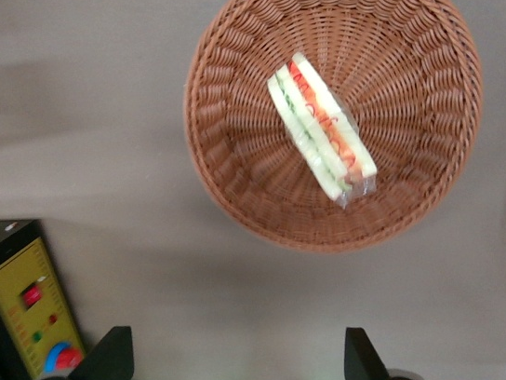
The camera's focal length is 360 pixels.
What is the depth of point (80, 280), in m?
0.542
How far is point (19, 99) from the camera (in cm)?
43.1
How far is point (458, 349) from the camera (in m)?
0.540
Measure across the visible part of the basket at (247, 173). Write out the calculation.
True size ~ 29.0 cm
Edge pixels: (185, 120), (479, 120)
Apparent size = 479 - 185 = 294 px
